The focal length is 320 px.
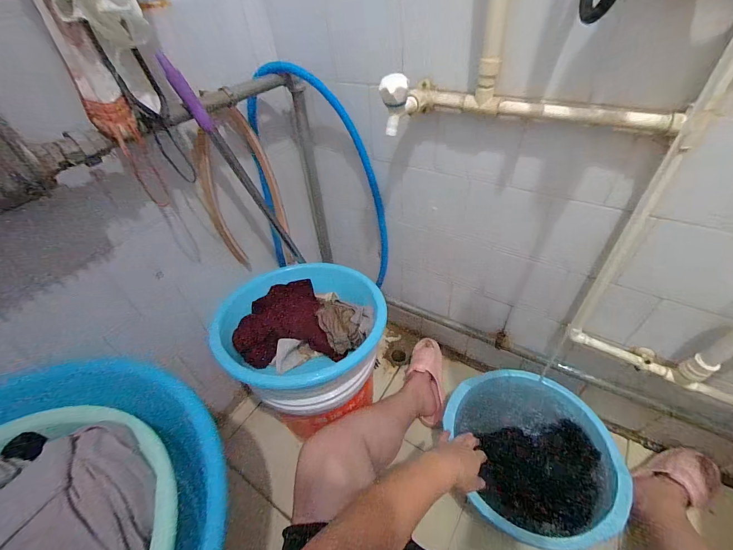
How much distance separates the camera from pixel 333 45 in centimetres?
60.8

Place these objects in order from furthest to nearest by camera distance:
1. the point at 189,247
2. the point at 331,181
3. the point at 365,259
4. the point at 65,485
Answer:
the point at 365,259 → the point at 331,181 → the point at 189,247 → the point at 65,485

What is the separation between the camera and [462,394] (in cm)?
78.1

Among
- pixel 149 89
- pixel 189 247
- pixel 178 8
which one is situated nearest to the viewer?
pixel 149 89

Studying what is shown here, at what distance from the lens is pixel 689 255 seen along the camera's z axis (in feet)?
1.711

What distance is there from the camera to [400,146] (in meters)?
0.670

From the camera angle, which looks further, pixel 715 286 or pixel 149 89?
pixel 715 286

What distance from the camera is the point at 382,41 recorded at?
1.847ft

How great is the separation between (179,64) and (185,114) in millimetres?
100

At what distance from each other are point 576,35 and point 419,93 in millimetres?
221

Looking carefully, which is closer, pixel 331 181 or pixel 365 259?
pixel 331 181

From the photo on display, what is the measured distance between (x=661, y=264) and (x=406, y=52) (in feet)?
1.865

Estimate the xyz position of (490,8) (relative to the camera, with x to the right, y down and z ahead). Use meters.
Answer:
(0.172, -0.370, 0.448)

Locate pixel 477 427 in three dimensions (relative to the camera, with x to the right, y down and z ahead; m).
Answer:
(0.258, 0.355, 0.752)

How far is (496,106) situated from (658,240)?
13.69 inches

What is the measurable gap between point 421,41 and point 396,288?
1.960ft

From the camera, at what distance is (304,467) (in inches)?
22.04

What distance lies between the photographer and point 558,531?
614mm

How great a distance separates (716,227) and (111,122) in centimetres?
86.4

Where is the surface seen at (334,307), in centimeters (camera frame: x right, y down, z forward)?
(-6.8, 6.9, 68.5)

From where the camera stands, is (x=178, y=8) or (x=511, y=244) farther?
(x=511, y=244)

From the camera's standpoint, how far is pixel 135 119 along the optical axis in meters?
0.450

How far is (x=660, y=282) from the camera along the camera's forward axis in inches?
22.42
